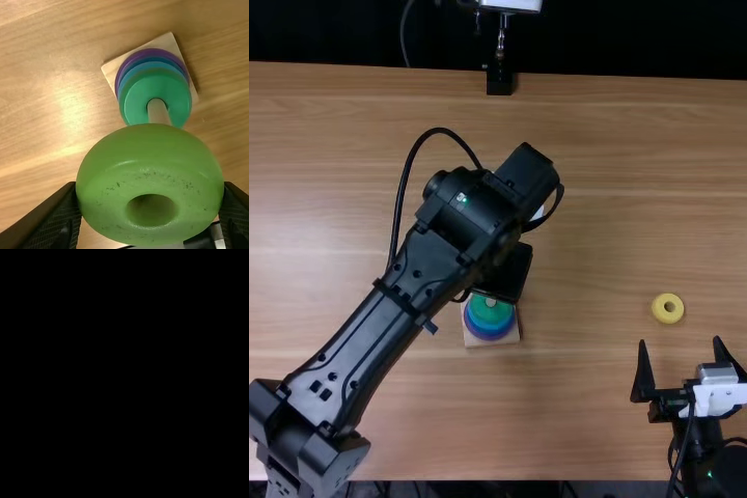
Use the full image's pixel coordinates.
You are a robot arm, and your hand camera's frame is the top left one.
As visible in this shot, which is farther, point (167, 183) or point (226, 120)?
point (226, 120)

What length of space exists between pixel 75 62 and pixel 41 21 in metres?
0.05

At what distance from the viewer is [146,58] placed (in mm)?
210

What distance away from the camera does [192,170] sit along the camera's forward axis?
75 millimetres

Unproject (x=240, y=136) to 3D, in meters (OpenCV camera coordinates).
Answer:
(0.150, 0.016, 0.297)

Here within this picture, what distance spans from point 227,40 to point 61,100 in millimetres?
204

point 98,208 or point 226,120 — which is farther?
point 226,120

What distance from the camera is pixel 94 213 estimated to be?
89 millimetres

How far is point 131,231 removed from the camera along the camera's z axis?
0.307 feet

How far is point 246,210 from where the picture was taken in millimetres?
69

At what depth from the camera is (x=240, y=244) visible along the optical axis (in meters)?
0.08

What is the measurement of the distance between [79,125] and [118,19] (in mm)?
133

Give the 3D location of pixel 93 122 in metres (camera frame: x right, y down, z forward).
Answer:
(-0.037, -0.002, 0.298)

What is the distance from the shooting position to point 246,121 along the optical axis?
28.8 centimetres

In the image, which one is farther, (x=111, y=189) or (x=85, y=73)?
(x=85, y=73)

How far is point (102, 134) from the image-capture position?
303 millimetres

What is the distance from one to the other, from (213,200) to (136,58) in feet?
0.54

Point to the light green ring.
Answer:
[150, 159]
